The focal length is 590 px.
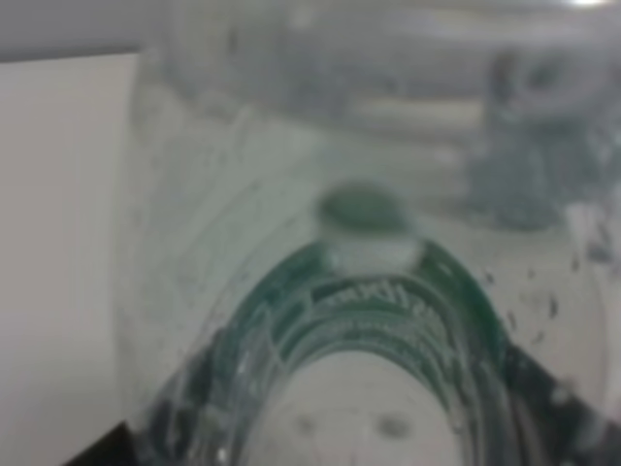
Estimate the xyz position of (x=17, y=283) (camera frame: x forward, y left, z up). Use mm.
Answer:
(208, 104, -16)

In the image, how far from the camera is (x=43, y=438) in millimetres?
168

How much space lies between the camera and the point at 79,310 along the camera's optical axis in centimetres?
20.2

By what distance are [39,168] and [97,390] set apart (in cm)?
11.8

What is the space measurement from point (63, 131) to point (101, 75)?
0.175 feet

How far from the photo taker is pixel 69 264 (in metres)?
0.22

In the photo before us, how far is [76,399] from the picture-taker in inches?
7.01

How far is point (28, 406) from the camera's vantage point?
17.4cm

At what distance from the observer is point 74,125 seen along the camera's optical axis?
0.28m

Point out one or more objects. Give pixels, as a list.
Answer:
- clear bottle (369, 291)

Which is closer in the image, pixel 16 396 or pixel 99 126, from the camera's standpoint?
pixel 16 396

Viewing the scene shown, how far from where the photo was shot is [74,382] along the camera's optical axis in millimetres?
182

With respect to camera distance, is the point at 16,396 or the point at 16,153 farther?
the point at 16,153

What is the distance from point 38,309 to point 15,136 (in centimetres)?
10.7

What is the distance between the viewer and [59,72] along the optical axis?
1.021ft

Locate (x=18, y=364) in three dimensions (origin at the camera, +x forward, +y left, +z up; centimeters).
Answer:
(18.4, 9.2, -4.0)

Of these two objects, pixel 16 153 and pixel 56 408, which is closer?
pixel 56 408
